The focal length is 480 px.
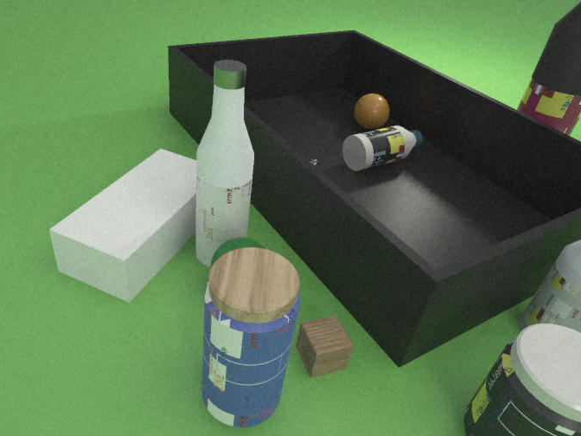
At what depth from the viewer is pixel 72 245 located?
18.98 inches

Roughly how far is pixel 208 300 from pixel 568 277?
1.158 feet

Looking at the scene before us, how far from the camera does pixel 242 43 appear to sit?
0.845 metres

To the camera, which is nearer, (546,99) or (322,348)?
(322,348)

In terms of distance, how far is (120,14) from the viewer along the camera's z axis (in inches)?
50.32

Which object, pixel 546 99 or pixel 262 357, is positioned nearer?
pixel 262 357

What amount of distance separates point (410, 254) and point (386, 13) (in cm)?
139.7

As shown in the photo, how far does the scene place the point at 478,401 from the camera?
414mm

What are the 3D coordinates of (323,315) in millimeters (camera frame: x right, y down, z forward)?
(36, 106, 522)

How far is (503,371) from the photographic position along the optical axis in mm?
379

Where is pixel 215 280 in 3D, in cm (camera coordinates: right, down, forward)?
(-5.3, 4.4, 33.5)

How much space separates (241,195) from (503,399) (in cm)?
29.9

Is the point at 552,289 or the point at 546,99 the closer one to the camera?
the point at 552,289

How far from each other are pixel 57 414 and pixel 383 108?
685 mm

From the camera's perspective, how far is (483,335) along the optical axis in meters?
0.531

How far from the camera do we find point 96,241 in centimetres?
47.7

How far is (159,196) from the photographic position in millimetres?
551
